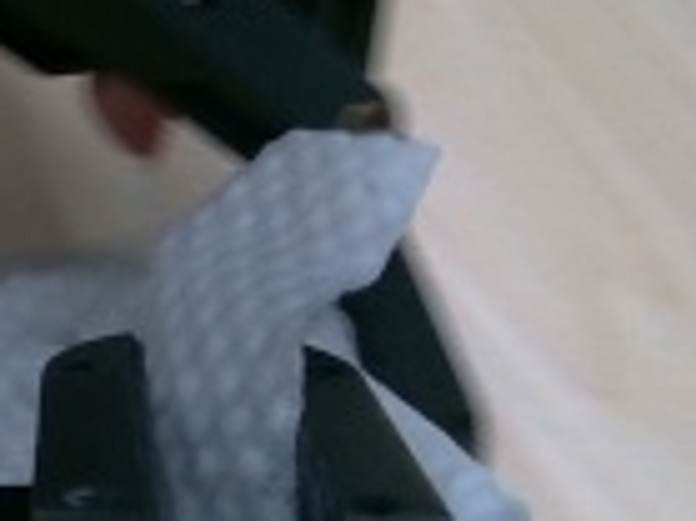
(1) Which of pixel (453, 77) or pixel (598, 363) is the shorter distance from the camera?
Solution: pixel (598, 363)
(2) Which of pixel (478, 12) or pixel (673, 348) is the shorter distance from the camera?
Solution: pixel (673, 348)
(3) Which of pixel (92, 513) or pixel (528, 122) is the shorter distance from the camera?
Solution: pixel (92, 513)
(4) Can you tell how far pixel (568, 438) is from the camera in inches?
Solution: about 6.7 inches
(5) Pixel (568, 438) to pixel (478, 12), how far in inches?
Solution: about 3.5 inches
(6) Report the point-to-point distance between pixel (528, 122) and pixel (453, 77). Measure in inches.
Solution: about 0.6 inches
